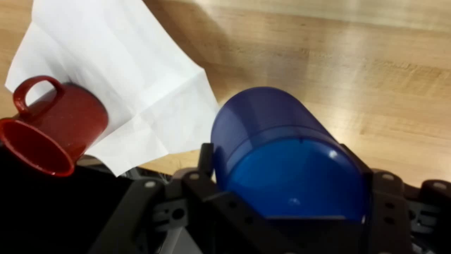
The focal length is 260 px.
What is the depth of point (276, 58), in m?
0.225
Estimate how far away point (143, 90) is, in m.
0.289
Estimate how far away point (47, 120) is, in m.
0.273
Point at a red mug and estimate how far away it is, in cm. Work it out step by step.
Position in the image: (74, 118)
Opposite edges: (22, 160), (77, 85)
Size in the image = sqrt((77 - 22)^2 + (160 - 85)^2) = 93 px
True size: about 10.4 cm
Distance = focal length * true size / size in the image = 260 * 10.4 / 93 = 29.1 cm
